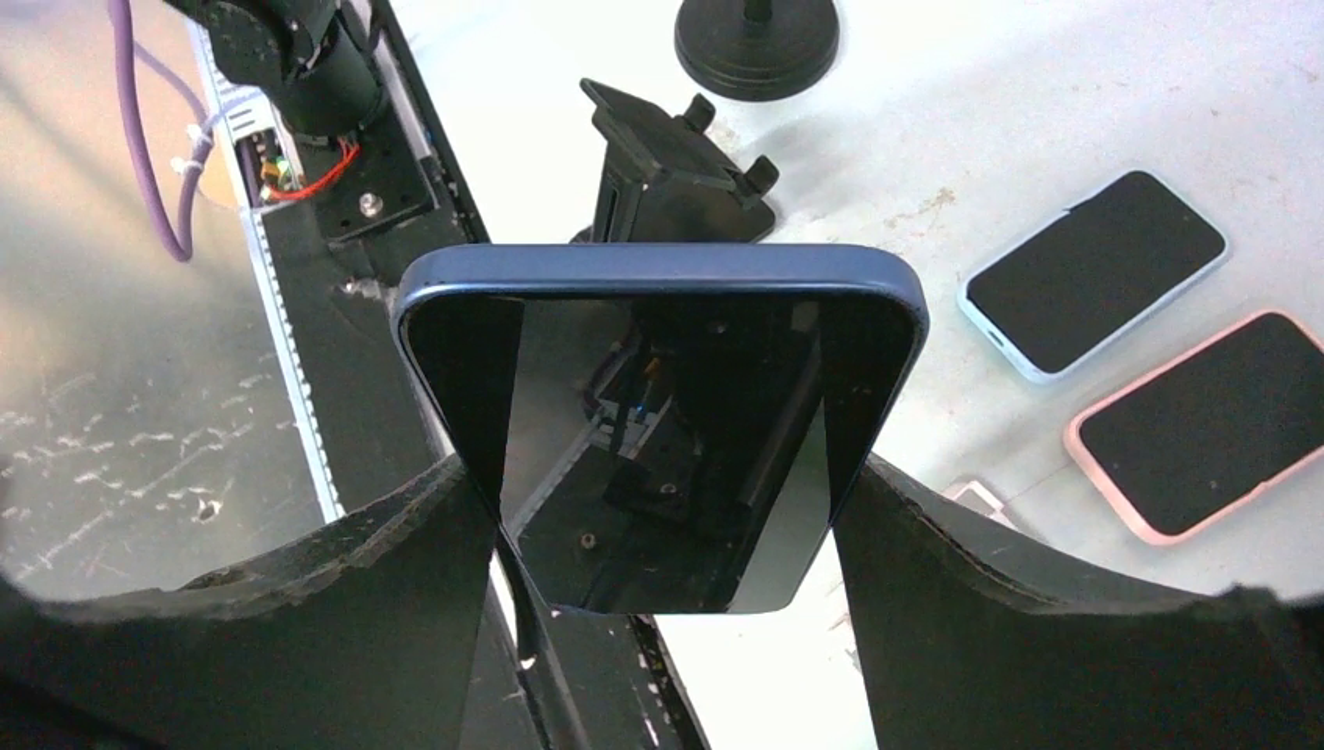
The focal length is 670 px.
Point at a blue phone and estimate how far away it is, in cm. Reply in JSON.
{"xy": [659, 382], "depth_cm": 9.8}
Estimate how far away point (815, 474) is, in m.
0.118
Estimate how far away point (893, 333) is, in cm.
8.7
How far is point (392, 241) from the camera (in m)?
0.422
